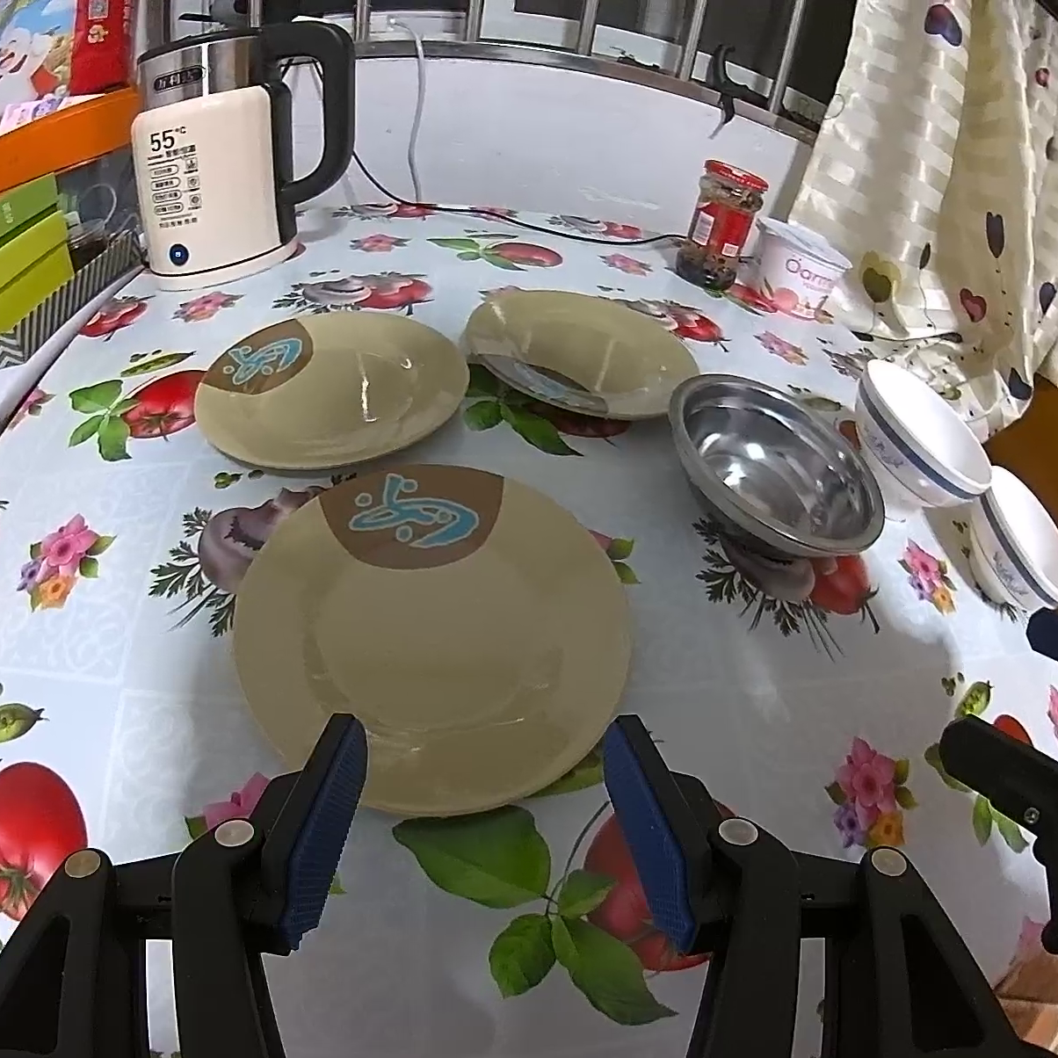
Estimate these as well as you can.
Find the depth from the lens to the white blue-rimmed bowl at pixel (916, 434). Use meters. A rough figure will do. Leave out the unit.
0.22
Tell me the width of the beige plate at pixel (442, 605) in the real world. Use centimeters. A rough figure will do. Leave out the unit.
15
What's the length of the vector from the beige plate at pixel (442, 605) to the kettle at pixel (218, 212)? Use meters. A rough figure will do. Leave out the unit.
0.39
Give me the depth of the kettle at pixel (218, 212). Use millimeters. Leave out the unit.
322
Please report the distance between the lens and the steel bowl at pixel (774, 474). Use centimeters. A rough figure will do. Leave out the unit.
28
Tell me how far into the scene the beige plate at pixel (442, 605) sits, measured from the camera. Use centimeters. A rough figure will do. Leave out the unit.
21
